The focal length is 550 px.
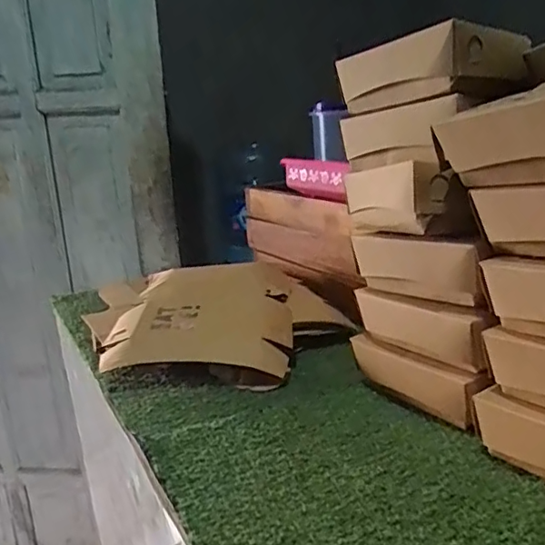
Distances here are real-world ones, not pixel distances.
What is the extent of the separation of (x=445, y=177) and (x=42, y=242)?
130.1 cm

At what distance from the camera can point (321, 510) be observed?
374mm

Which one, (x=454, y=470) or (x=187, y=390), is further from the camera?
(x=187, y=390)

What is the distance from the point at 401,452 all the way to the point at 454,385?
0.071 meters

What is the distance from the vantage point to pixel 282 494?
15.33 inches

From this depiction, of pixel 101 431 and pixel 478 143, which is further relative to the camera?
pixel 101 431

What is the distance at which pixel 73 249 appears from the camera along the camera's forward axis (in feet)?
4.597

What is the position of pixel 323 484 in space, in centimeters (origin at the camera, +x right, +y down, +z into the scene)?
(3.7, 15.4, 40.2)

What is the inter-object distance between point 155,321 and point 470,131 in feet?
1.314

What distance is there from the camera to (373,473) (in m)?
0.412

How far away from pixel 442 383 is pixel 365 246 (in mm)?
141

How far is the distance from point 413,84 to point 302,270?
407 mm

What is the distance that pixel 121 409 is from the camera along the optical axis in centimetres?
53.6

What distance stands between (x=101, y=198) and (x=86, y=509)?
94.3cm

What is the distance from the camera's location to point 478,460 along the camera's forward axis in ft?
1.383

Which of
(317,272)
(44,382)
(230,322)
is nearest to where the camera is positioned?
(230,322)

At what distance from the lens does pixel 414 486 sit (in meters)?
0.393

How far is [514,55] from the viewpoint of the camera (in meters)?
0.454

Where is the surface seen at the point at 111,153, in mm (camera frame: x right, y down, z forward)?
(-401, -295, 1377)

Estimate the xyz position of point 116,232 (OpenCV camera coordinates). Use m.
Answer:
(-0.398, -0.101, 1.411)

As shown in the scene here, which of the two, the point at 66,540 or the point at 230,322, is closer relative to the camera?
the point at 230,322

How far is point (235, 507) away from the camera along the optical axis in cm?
37.7

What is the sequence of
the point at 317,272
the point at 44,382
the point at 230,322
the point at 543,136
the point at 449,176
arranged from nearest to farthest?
the point at 543,136
the point at 449,176
the point at 230,322
the point at 317,272
the point at 44,382
